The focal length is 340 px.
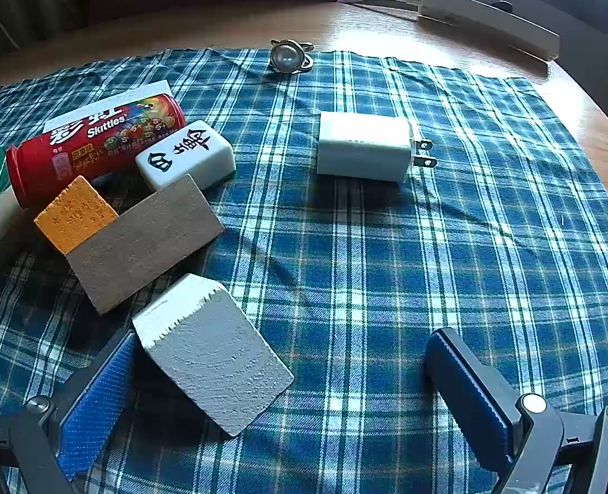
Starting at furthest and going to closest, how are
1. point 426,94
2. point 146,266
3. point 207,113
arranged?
point 426,94, point 207,113, point 146,266

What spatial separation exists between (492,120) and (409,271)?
0.485 ft

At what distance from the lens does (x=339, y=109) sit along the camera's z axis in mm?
196

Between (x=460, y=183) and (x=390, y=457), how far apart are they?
13.3 centimetres

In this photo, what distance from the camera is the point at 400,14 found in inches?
13.51

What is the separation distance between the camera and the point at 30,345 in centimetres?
10.4

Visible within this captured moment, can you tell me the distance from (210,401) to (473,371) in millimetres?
76

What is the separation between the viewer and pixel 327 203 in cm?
15.1

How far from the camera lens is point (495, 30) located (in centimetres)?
29.9

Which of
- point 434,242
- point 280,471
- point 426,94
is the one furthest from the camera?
point 426,94

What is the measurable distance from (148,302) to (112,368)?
0.135 ft

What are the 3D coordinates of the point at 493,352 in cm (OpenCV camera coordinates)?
(7.4, 4.1, 11.4)

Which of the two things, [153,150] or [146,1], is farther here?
[146,1]

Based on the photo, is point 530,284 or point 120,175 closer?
point 530,284

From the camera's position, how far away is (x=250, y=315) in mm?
121

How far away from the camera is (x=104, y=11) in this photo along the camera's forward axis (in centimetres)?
39.3

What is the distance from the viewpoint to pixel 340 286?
0.423ft

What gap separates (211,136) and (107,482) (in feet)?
0.488

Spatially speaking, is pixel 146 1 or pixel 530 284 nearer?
pixel 530 284

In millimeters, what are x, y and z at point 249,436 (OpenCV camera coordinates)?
(-17, 61, 96)

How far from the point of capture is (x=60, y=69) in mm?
243

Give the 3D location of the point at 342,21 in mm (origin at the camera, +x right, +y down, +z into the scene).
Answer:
(45, -243, 309)

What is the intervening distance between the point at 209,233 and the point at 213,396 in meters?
0.062
